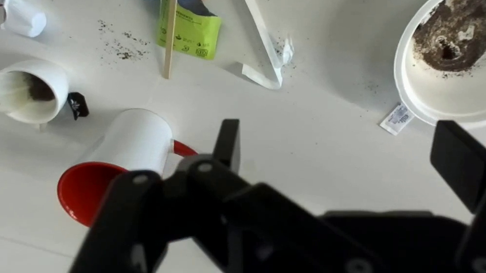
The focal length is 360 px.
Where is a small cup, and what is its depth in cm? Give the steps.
Pixel: (57, 78)
Opposite edges: (13, 118), (38, 60)
Apparent size = √((38 − 13)² + (118 − 60)²) = 63 px
Physical size ≈ 6.5 cm
Depth = focal length × physical size / apparent size = 360 × 6.5 / 63 = 37.1 cm
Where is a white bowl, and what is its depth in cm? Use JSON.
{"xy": [404, 68], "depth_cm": 33.1}
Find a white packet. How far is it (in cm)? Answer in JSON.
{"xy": [257, 19], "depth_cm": 36.0}
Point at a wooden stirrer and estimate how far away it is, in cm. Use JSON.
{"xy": [171, 33], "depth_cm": 34.7}
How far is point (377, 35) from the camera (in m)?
0.368
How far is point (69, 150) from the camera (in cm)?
44.1
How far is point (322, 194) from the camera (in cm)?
47.1
